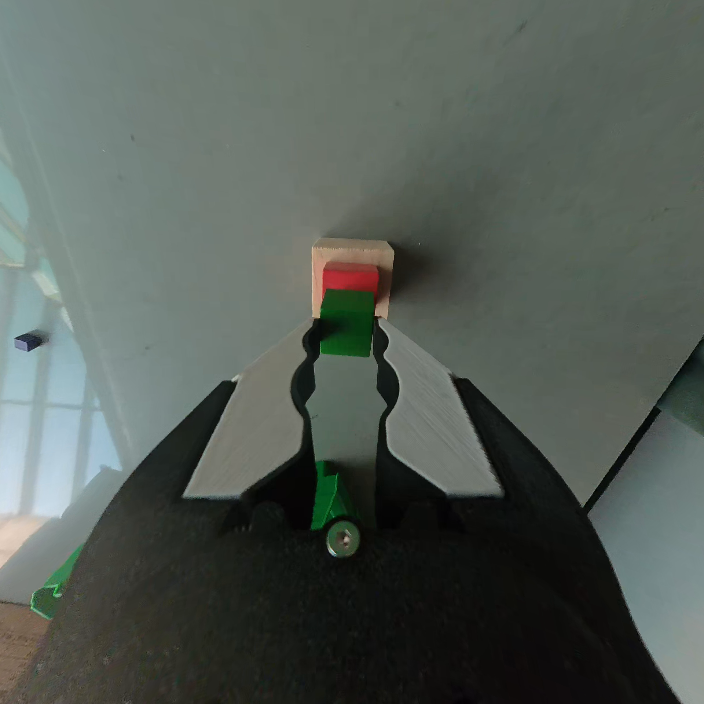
* **point x=481, y=437 observed depth:** 7.6 centimetres
* **camera range to point x=344, y=673:** 3.8 centimetres
* **depth of point x=686, y=88:** 18.3 centimetres
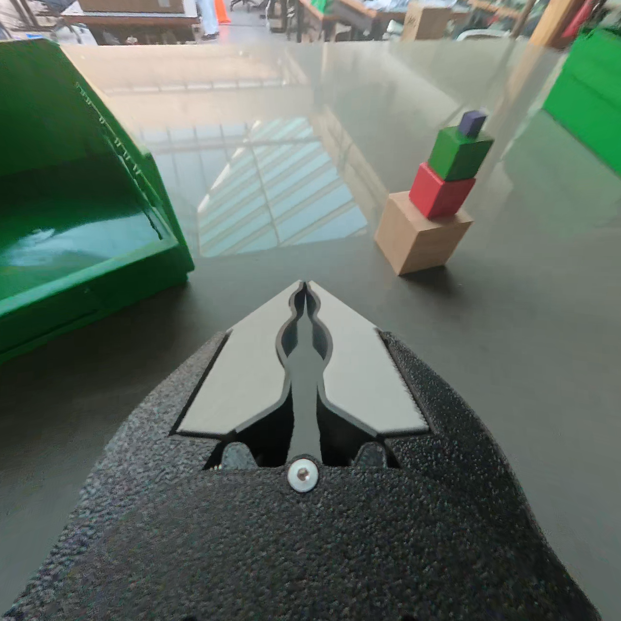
* **point x=3, y=9 observed depth:** 356.0 centimetres
* **camera range to point x=419, y=412:** 6.9 centimetres
* **depth of point x=157, y=348:** 19.1 centimetres
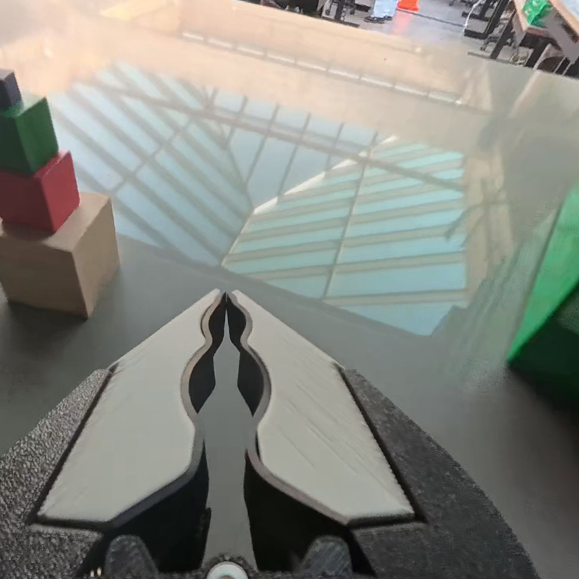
* **point x=525, y=156 observed depth:** 51.0 centimetres
* **camera range to point x=451, y=190:** 41.6 centimetres
* **depth of point x=14, y=364:** 18.3 centimetres
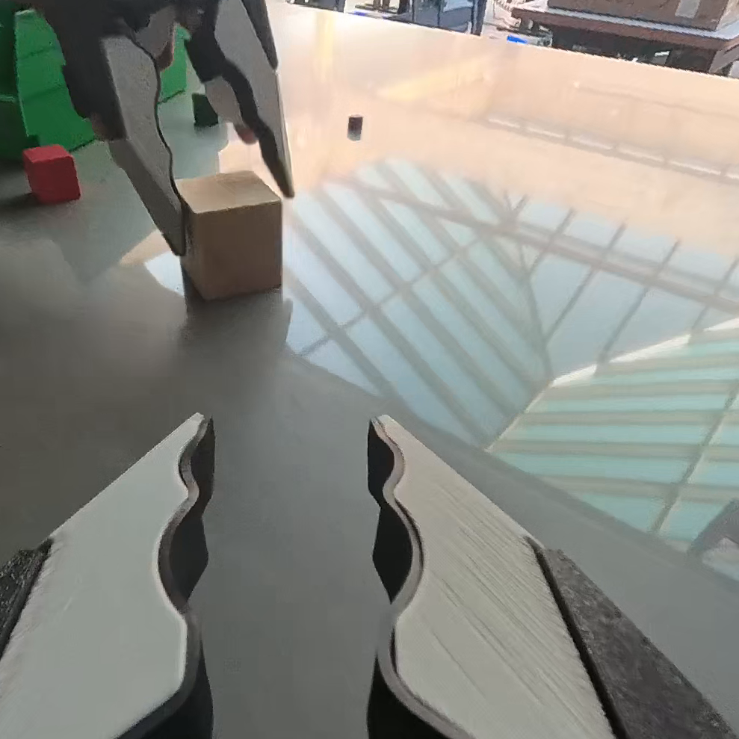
* **point x=420, y=551 observed depth:** 9.2 centimetres
* **camera range to point x=438, y=498:** 10.5 centimetres
* **depth of point x=537, y=625:** 7.8 centimetres
